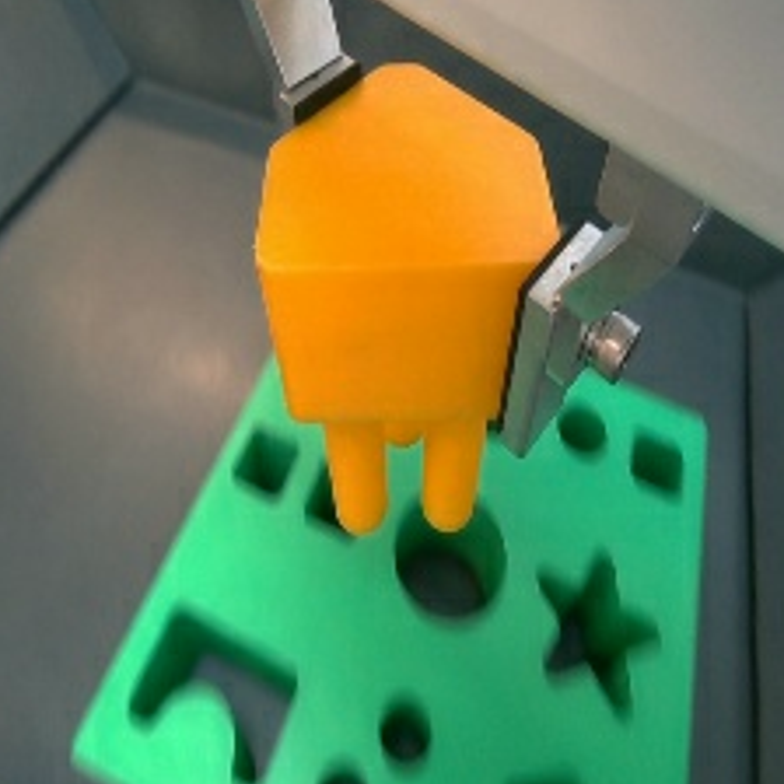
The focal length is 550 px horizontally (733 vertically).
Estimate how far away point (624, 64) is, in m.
0.065
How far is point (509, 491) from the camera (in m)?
0.268
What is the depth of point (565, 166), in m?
0.401
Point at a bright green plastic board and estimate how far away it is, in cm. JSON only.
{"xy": [400, 680], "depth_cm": 22.8}
